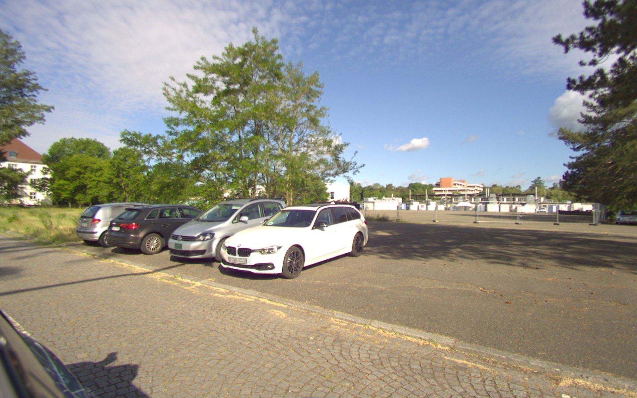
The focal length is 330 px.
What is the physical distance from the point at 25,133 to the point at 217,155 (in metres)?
58.8

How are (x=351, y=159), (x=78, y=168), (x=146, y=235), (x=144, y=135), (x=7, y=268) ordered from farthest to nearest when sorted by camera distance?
1. (x=78, y=168)
2. (x=351, y=159)
3. (x=144, y=135)
4. (x=146, y=235)
5. (x=7, y=268)

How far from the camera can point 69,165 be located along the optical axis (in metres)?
68.2

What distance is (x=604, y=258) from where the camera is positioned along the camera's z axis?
8.28m

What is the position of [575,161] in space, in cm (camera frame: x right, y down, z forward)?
(3045, -410, 3843)

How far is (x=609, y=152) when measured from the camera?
112 ft

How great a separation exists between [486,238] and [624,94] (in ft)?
20.8

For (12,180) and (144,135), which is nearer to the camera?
(144,135)

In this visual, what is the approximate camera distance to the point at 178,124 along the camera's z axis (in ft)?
51.8

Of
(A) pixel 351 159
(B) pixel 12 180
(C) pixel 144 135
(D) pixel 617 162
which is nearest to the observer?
(C) pixel 144 135

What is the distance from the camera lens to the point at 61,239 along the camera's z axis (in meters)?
12.9

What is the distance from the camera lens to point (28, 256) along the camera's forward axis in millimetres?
9283

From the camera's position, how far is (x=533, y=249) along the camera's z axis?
9610 millimetres

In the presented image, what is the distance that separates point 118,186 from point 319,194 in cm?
5561

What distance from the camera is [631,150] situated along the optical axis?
31.0m

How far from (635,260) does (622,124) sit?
4215 centimetres

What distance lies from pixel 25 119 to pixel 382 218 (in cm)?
6077

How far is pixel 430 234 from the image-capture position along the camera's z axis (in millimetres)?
14077

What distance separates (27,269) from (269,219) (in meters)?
5.45

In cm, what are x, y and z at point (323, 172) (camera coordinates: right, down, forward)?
(63, -157, 2155)

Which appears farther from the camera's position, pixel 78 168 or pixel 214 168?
pixel 78 168

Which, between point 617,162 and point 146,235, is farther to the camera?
point 617,162

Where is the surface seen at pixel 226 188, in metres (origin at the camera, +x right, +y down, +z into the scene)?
(-4.21, -0.42, 16.00)
